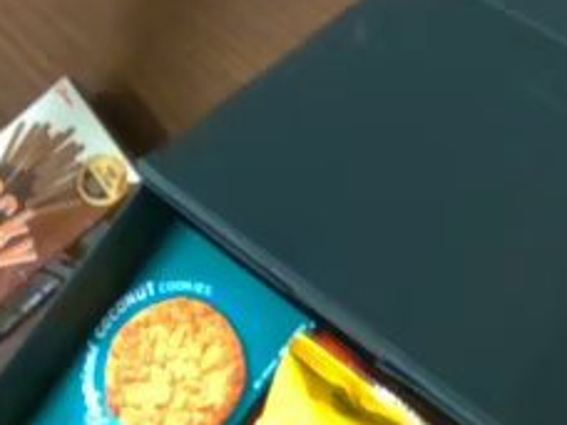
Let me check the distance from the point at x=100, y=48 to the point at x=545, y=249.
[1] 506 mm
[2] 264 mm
[2] 264 mm
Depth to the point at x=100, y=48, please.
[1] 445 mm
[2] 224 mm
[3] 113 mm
[1] 445 mm
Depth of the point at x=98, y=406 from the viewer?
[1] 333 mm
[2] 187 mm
[1] 333 mm
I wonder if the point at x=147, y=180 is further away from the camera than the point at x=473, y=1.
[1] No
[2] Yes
[1] No
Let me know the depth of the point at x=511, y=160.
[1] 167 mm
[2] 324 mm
[2] 324 mm
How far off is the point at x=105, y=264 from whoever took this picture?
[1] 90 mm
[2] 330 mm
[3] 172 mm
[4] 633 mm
[2] 330 mm
